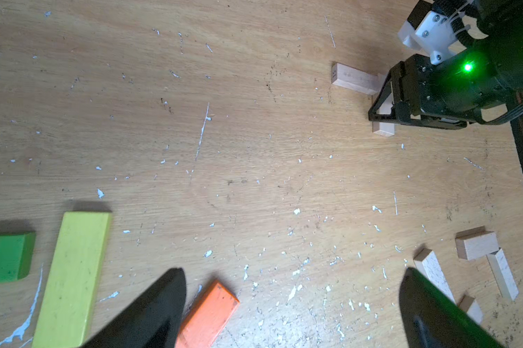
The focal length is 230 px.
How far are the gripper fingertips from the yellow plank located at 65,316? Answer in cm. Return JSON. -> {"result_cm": 19.1}
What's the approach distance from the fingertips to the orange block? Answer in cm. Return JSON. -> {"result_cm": 6.1}
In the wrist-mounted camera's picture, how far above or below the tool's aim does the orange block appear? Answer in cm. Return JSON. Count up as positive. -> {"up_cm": -13.1}
